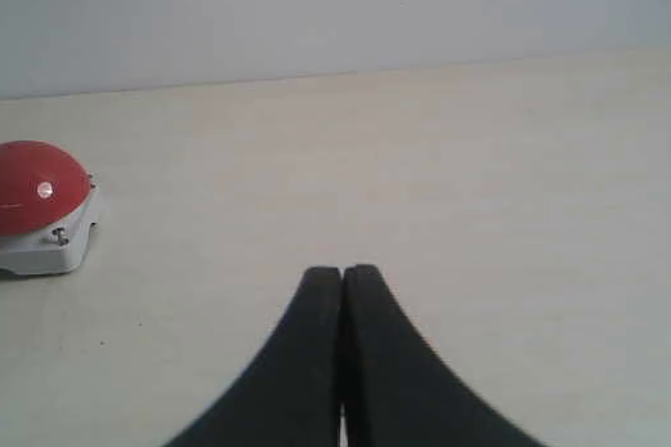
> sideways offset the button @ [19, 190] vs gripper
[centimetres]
left by 20.4cm
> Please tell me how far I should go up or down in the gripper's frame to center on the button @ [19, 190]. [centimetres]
down by 10.5cm
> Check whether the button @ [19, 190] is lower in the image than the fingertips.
no
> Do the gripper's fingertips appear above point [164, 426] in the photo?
yes
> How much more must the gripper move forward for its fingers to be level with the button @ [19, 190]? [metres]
0.281m
